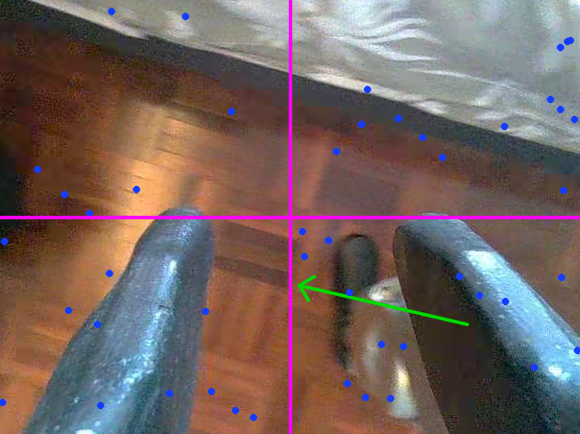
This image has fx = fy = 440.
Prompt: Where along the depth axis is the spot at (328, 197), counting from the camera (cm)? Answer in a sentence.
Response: In this image, the depth of the spot at (328, 197) is roughly 67.5 cm.

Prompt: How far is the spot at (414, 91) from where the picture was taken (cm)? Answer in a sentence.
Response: In this image, the depth of the spot at (414, 91) is roughly 43.9 cm.

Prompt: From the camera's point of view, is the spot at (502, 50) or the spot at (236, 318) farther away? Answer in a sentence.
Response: In this photo, of the spot at (236, 318) and the spot at (502, 50), the more distant one is the spot at (236, 318).

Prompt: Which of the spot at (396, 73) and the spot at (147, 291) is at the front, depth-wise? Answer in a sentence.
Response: In this photo, of the spot at (396, 73) and the spot at (147, 291), the one closer to the camera is the spot at (147, 291).

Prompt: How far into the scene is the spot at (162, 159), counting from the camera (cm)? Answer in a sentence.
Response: Measured from the camera, the spot at (162, 159) is 65.6 cm away.

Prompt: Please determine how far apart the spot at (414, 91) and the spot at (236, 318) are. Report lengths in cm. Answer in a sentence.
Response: The spot at (414, 91) and the spot at (236, 318) sit about 42.3 cm from each other.

